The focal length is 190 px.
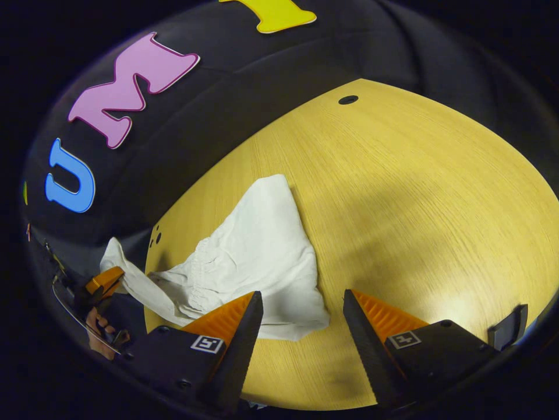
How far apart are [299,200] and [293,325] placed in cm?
21.4

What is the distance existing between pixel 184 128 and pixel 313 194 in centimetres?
47.2

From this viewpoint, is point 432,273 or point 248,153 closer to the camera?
point 432,273

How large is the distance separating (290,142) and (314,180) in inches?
6.64

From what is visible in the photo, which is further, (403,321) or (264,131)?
(264,131)

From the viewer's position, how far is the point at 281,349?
187 mm

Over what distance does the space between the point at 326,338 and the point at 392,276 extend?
0.378ft

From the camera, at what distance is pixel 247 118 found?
508mm

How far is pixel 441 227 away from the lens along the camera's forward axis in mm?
153

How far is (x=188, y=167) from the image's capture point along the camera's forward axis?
57.6 centimetres

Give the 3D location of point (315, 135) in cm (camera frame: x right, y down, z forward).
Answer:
(7.7, -19.0, 37.9)

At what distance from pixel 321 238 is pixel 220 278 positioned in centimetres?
18.9

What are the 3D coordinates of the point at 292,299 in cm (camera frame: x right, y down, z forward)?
(1.4, 12.5, 20.5)

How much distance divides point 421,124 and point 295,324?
1.353 ft

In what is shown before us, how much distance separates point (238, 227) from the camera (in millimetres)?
306

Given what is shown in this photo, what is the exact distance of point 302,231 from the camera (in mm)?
249

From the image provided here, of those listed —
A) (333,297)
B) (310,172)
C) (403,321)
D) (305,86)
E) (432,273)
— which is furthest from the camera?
(305,86)

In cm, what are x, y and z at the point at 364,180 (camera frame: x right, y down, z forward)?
(12.4, -5.0, 25.0)

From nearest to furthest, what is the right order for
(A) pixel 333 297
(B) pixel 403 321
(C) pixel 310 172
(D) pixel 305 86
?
(B) pixel 403 321, (A) pixel 333 297, (C) pixel 310 172, (D) pixel 305 86

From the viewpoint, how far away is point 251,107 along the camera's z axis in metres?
0.48

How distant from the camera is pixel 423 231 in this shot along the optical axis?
0.544 feet

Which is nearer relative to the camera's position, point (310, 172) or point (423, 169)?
point (423, 169)

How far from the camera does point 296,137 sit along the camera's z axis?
41.6cm
